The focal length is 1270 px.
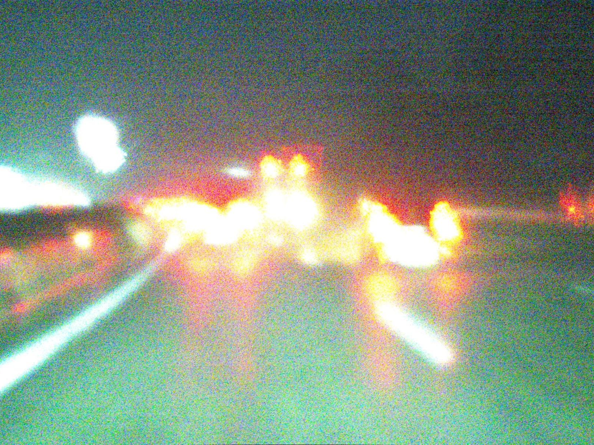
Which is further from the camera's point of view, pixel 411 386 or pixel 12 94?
pixel 12 94

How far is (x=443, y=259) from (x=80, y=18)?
50.8ft

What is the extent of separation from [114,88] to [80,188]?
9.96ft

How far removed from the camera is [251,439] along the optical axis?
8.15 metres

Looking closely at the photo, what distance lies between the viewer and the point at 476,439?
26.9 ft

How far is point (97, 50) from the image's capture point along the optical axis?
36292 millimetres

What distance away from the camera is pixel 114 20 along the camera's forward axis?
36058 millimetres

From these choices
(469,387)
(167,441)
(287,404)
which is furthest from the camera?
(469,387)

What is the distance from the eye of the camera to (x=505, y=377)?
10.9 metres

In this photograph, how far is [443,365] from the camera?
11995 mm

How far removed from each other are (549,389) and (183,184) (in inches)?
1065

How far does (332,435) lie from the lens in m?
8.44

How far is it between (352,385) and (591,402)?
190cm

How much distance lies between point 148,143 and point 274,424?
28.6 meters

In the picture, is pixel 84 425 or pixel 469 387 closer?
pixel 84 425

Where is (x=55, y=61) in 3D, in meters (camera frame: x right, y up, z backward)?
(-6.86, 4.55, -36.09)

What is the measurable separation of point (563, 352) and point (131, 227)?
24735 mm

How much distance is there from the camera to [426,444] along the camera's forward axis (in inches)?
314

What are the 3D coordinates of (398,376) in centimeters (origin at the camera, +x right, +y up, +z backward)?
(88, -132, -1101)

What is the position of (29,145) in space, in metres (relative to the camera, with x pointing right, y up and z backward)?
(-7.62, 2.17, -36.12)

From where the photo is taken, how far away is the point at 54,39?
35.9m

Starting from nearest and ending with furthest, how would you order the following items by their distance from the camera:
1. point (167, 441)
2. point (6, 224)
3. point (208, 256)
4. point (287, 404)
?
point (167, 441) < point (287, 404) < point (6, 224) < point (208, 256)

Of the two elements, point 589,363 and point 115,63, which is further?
point 115,63
